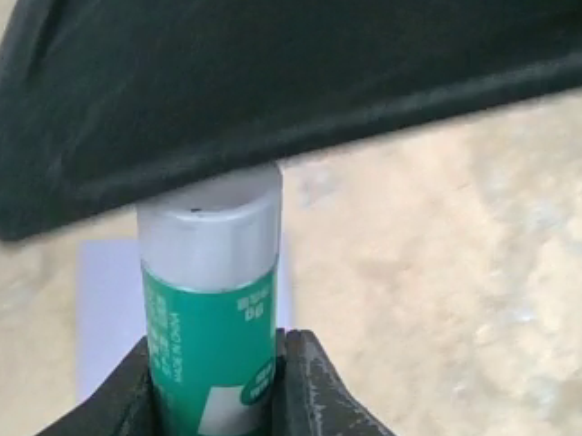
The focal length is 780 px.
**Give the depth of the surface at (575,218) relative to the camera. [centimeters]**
45.8 cm.

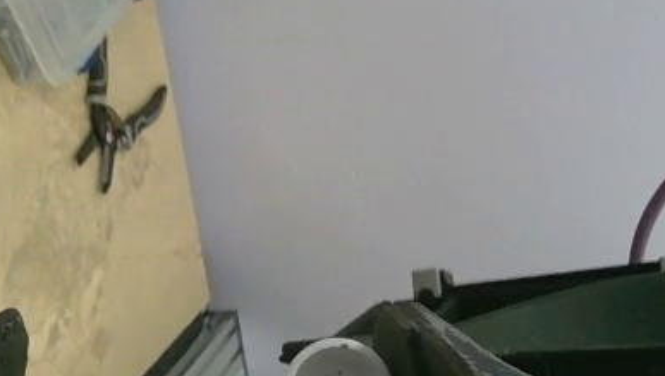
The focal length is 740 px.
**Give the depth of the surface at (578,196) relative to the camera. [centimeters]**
73.8 cm.

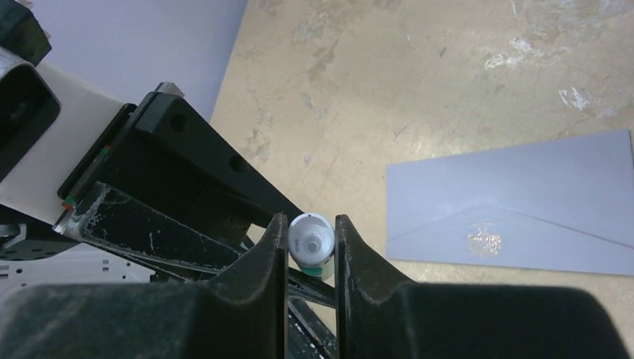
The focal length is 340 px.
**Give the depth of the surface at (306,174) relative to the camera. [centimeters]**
51.5 cm.

